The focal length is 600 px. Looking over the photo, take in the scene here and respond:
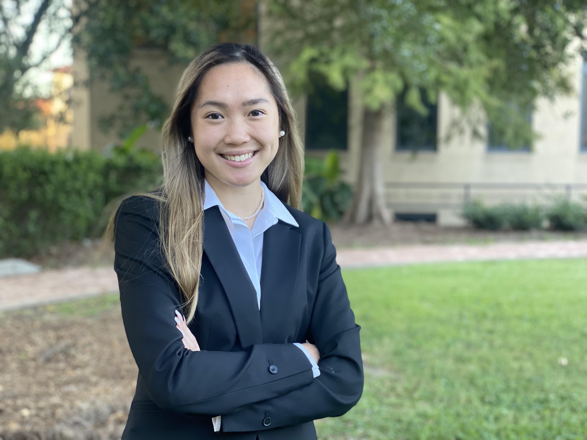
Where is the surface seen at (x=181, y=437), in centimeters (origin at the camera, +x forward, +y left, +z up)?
(177, 33, -65)

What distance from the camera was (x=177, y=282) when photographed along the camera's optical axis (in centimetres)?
183

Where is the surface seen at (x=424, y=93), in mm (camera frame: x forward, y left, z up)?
(18188, -3980, 3847)

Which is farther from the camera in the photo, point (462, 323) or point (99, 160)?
point (99, 160)

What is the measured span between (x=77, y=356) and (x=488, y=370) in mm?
3618

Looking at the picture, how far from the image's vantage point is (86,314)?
22.9 ft

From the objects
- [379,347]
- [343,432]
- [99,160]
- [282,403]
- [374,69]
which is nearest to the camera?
[282,403]

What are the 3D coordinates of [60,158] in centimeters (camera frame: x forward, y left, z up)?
(1046, 408, 107)

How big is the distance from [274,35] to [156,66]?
19.5 ft

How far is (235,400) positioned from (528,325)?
17.7 ft

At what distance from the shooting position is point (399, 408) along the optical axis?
432 centimetres

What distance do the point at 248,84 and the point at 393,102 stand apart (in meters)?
14.1

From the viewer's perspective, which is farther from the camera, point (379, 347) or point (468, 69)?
point (468, 69)

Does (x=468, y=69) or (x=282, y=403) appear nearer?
(x=282, y=403)

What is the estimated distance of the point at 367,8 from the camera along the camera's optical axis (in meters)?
10.8

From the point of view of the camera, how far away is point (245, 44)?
6.76 ft

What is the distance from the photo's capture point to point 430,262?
10.8m

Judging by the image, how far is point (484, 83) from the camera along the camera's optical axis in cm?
1320

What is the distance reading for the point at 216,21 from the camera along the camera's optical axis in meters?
16.1

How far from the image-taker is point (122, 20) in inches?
579

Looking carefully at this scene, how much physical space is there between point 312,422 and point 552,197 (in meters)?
16.7

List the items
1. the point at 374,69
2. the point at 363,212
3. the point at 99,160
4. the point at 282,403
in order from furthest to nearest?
the point at 363,212, the point at 374,69, the point at 99,160, the point at 282,403

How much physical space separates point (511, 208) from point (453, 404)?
11.7 m
